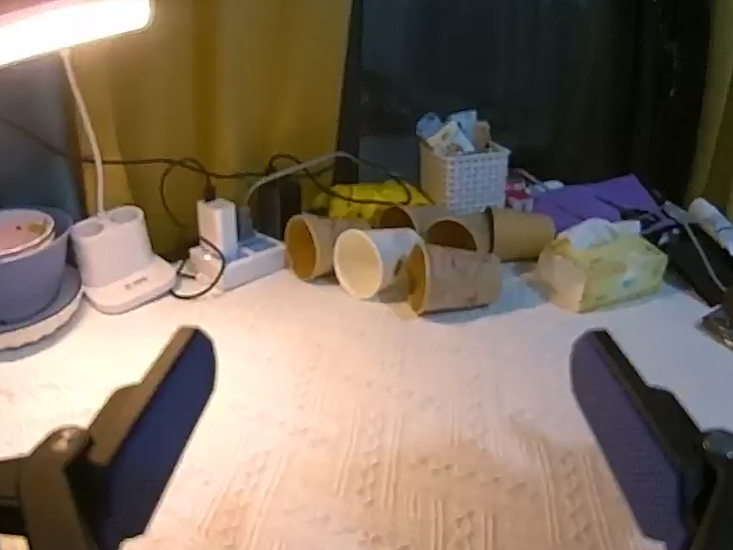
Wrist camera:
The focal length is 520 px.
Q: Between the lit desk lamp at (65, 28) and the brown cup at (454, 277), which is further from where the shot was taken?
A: the brown cup
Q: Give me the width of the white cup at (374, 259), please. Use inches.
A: approx. 3.1in
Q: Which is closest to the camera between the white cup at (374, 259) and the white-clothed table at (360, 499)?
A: the white-clothed table
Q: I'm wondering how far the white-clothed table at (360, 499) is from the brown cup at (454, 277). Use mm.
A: approx. 242mm
